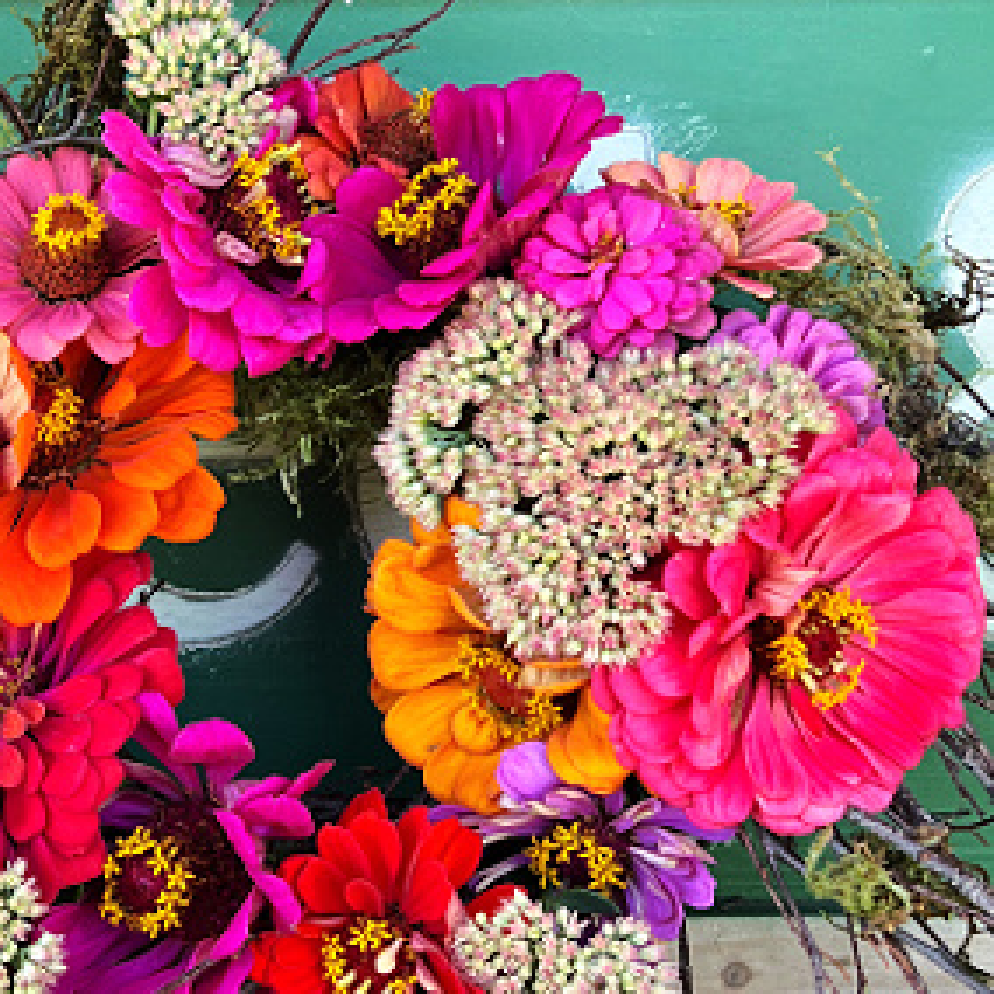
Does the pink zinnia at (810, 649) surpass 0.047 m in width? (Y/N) Y.
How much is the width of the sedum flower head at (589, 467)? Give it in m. About 0.097 m.
